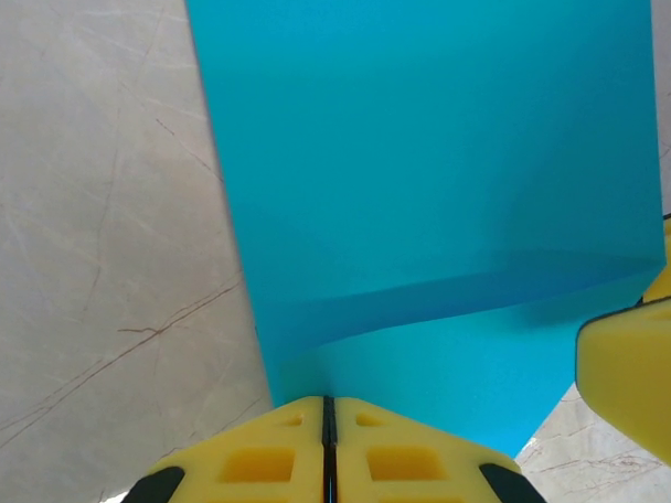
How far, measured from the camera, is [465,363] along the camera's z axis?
104 millimetres

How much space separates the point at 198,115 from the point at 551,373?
10.3cm

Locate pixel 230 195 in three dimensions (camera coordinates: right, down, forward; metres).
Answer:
(-0.023, -0.012, 0.095)

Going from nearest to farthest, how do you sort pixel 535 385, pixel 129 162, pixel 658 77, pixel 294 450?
pixel 294 450 < pixel 129 162 < pixel 535 385 < pixel 658 77

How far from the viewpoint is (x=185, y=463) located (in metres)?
0.062

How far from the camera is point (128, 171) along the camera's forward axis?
0.286ft

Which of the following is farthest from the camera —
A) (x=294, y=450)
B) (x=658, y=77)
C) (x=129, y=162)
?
(x=658, y=77)

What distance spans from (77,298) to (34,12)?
54mm

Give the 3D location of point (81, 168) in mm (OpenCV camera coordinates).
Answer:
(-50, -16, 84)

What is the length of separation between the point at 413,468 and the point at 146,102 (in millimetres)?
85

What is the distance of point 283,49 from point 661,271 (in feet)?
0.331

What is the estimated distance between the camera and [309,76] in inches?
3.73

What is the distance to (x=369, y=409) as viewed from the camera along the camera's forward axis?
0.081m

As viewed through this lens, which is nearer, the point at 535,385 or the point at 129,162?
the point at 129,162

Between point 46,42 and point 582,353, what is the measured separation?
4.46 inches

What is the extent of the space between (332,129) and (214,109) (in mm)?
26

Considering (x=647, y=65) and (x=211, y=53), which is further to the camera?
(x=647, y=65)

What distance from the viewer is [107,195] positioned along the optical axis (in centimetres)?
8.6

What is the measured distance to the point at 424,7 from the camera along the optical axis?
0.324 feet

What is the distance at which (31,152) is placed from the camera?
0.264ft

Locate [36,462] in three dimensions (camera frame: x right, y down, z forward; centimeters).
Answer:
(-6.1, 4.3, 8.6)

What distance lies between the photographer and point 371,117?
9.7 centimetres

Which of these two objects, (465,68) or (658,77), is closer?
(465,68)
